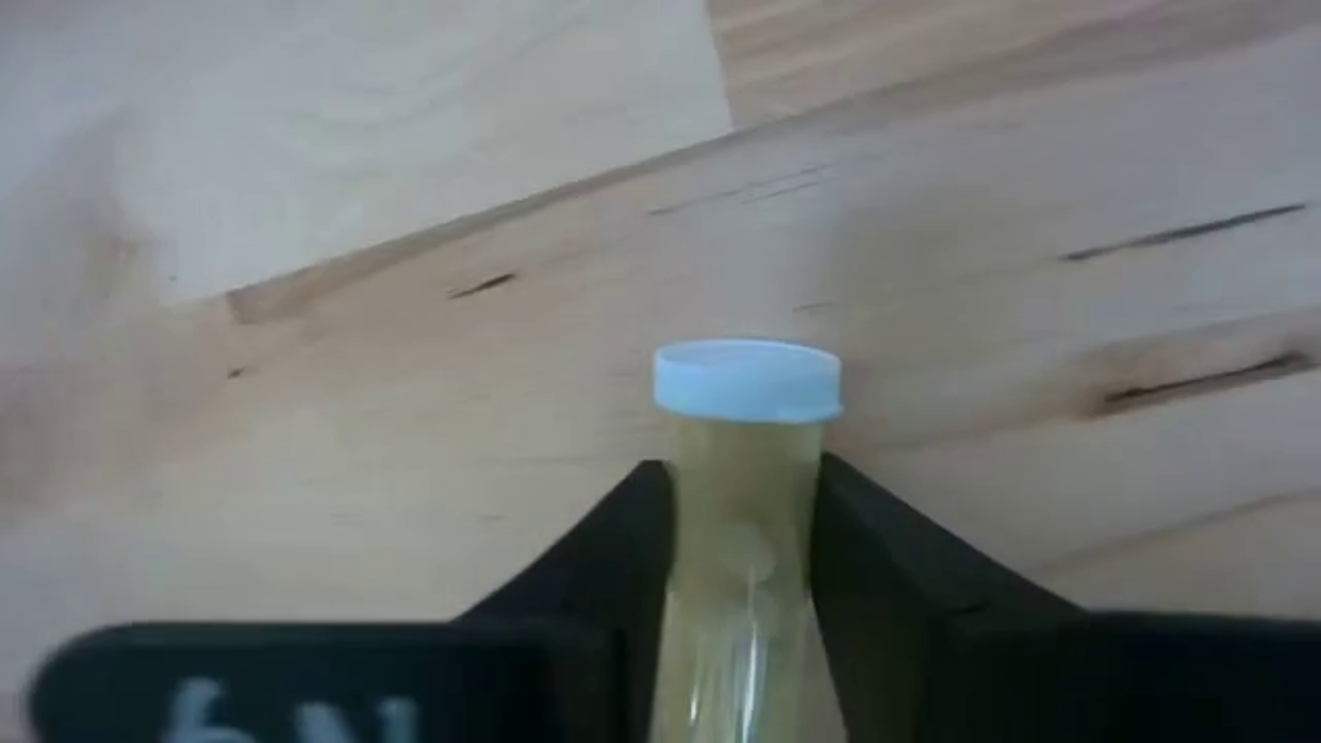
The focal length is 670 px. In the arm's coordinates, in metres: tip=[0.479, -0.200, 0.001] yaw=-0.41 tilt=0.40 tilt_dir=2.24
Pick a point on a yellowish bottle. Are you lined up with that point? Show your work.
Yellowish bottle: at (744, 531)
Going straight down, the gripper lands at: (730, 488)
Offset right in the image ≈ 0.004 m
Offset up in the image ≈ -0.005 m
Image right, in the arm's axes = (cos(yaw), sin(yaw)) = (cos(-0.41), sin(-0.41)) = (0.917, -0.399)
Image up, in the arm's axes = (-sin(yaw), cos(yaw)) = (0.399, 0.917)
Move = offset right × image right + offset up × image up = 0.004 × (0.917, -0.399) + (-0.005) × (0.399, 0.917) = (0.002, -0.006) m
Goal = tip + move = (0.479, -0.200) + (0.002, -0.006) = (0.481, -0.206) m
Length of the move = √(0.002² + (-0.006)²) = 0.006 m
Lined up (within 0.02 m)? 0.006 < 0.02, so yes
